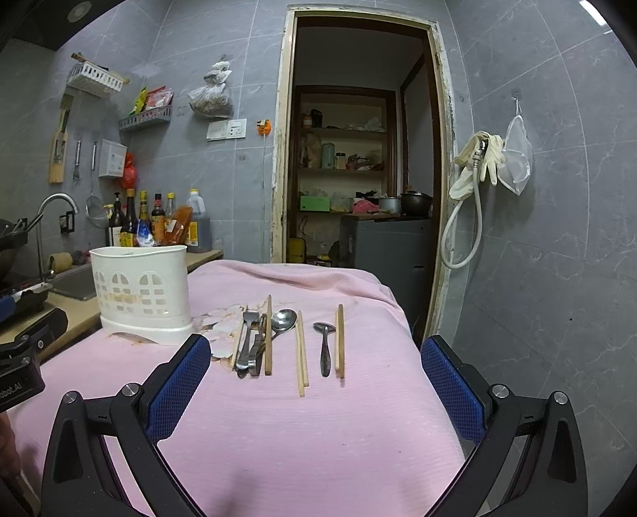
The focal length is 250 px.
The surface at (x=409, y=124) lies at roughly 70.1 inches from the camera.
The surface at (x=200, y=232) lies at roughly 35.2 inches from the camera.
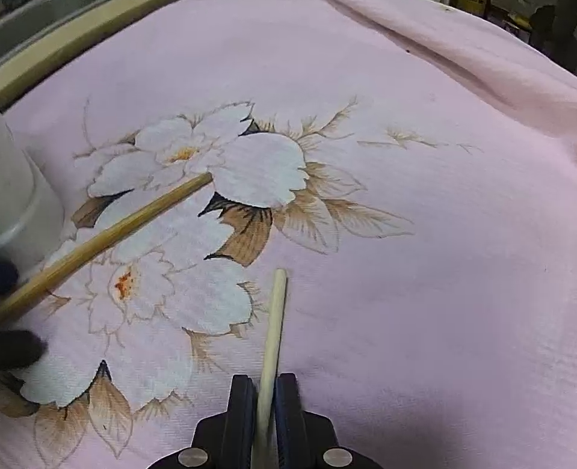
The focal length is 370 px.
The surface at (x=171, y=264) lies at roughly 5.5 inches from the camera.
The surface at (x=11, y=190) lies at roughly 4.9 inches from the camera.
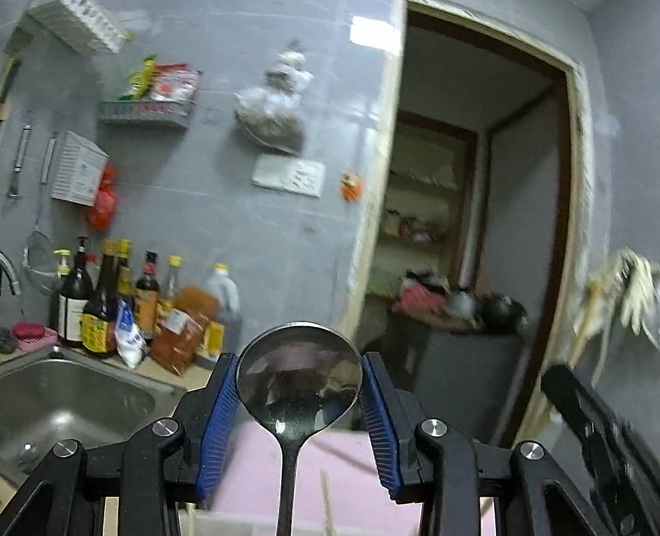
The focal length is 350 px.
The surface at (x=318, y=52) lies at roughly 33.1 inches from the camera.
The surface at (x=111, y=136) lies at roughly 31.6 inches from the camera.
